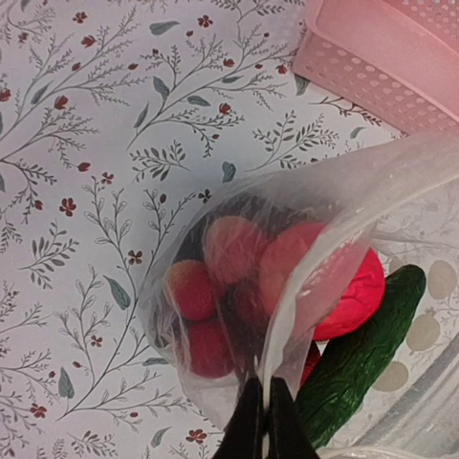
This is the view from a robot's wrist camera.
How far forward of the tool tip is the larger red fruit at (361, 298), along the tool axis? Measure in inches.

2.3 inches

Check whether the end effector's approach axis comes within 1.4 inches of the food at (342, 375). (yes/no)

No

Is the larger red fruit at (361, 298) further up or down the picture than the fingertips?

Up

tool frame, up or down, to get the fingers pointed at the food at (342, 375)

Down

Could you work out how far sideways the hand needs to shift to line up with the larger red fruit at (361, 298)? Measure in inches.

Right 1.8 inches

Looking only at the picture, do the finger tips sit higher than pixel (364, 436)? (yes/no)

Yes

